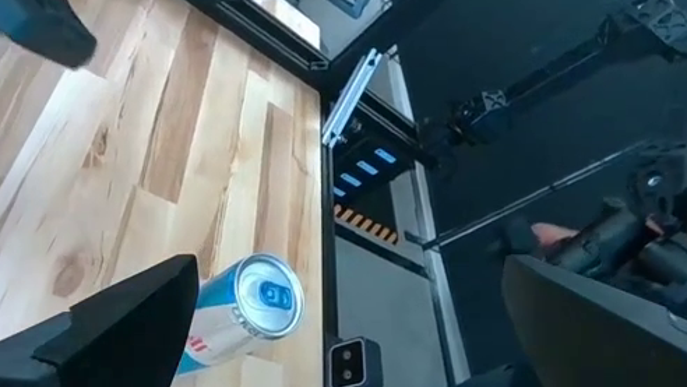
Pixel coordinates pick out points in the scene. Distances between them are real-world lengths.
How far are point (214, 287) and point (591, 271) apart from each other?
286 millimetres

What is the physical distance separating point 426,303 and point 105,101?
2.031 meters

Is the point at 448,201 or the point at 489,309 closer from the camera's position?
the point at 489,309

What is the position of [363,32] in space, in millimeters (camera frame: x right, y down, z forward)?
(27, -226, 642)

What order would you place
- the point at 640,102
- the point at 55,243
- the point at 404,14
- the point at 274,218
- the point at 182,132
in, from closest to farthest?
1. the point at 55,243
2. the point at 182,132
3. the point at 274,218
4. the point at 404,14
5. the point at 640,102

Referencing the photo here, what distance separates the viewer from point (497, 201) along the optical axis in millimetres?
2313

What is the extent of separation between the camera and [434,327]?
2.199 metres

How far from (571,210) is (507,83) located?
5.066 ft

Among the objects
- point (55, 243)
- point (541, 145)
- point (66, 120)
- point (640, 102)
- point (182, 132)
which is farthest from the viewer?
point (541, 145)

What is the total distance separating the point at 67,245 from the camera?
32.7 centimetres

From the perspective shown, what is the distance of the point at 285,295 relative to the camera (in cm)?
28.2

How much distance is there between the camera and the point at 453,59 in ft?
9.090

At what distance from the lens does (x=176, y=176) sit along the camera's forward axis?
1.420 feet

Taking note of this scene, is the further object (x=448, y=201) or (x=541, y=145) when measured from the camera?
(x=448, y=201)

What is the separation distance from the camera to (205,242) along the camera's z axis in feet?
1.379

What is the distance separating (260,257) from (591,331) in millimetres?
224

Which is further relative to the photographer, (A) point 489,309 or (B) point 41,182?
(A) point 489,309

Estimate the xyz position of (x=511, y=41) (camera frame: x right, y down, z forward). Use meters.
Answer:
(0.924, -0.840, 2.557)

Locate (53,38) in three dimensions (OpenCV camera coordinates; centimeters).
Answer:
(-13.6, -7.3, 20.3)

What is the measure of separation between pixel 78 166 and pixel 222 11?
1.072 feet

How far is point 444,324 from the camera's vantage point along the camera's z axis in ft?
7.338

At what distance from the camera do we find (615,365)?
7.6cm

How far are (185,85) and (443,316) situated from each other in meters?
2.014
